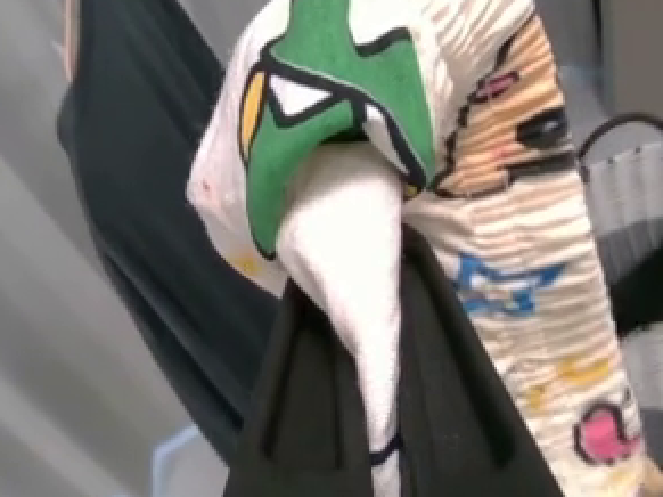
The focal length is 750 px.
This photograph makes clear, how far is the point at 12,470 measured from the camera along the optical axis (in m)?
1.320

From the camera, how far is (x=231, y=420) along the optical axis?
61.0 cm

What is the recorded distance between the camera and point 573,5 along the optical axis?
80.49 inches

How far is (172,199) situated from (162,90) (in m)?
0.114

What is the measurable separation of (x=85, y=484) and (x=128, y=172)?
3.594 ft

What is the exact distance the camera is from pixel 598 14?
1.922 meters

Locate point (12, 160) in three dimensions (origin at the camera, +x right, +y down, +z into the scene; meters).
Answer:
(-0.506, -0.138, 1.154)

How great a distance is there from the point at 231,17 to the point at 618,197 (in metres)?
0.705

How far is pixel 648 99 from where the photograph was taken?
73.11 inches

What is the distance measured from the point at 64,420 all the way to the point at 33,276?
297mm

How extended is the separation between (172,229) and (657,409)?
2.150 feet

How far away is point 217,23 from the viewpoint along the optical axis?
4.195 ft

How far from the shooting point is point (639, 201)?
1.106 m

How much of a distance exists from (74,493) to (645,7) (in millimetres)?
1639

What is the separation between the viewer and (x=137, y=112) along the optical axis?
0.589 metres

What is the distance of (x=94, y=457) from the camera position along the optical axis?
1.418 meters

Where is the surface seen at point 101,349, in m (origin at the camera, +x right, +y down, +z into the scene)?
(-0.431, 0.192, 1.365)

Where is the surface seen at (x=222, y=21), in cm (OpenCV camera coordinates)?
(-19.0, -39.2, 128.6)
